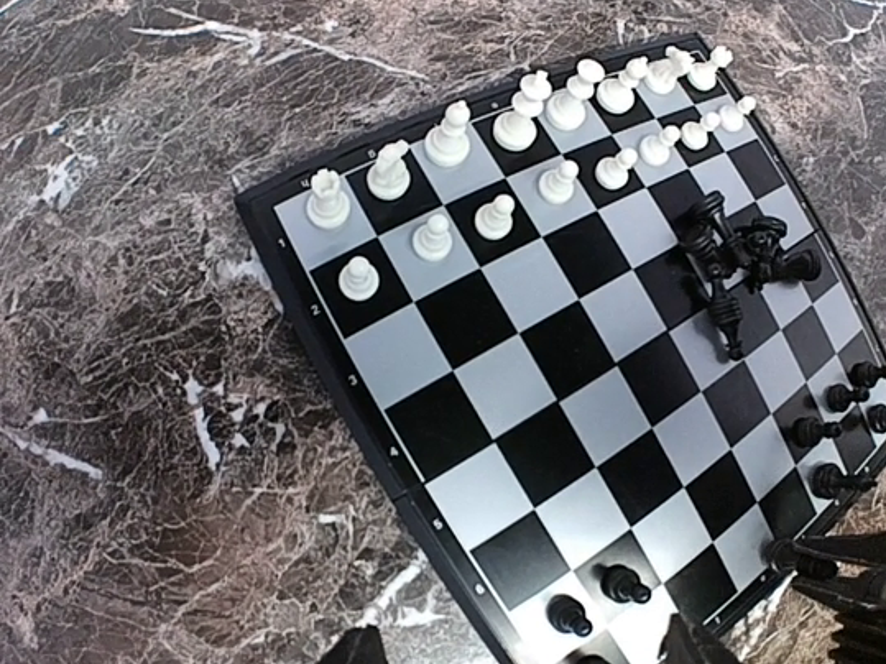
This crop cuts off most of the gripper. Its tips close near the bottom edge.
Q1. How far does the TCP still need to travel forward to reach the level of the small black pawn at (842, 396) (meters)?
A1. 0.175

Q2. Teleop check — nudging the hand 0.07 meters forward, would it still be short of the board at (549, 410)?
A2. yes

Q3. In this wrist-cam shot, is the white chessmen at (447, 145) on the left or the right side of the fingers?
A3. left

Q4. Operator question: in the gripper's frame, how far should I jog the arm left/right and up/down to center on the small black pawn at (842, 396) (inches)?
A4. right: 6.9 and down: 1.7

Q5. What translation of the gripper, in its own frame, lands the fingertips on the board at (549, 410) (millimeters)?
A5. right: 12, down: 28 and forward: 139

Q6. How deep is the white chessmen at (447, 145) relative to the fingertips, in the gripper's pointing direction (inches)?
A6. 7.1

